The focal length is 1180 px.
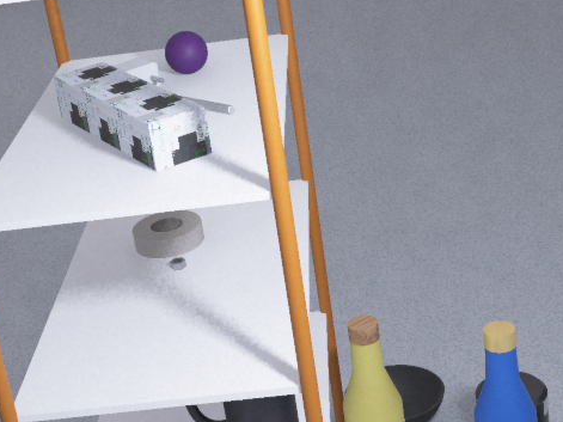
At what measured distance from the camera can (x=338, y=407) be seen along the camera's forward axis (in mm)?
1357

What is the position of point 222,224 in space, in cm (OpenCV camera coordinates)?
(-5.8, 1.3, 117.0)

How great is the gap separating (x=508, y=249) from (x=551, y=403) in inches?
15.96

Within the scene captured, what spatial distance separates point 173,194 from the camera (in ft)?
2.744

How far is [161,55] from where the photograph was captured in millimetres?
1169

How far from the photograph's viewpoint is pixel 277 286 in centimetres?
103.4

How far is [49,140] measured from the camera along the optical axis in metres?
0.980

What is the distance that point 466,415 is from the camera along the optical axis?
4.533 ft

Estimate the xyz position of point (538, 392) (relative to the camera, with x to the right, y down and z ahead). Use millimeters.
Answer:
(264, 187, 1212)

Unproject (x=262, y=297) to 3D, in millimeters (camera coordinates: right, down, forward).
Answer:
(-17, 75, 1020)

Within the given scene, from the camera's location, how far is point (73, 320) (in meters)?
1.027

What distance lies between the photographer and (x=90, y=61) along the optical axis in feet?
3.887

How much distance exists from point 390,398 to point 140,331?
0.971 feet

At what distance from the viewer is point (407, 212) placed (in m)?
1.915
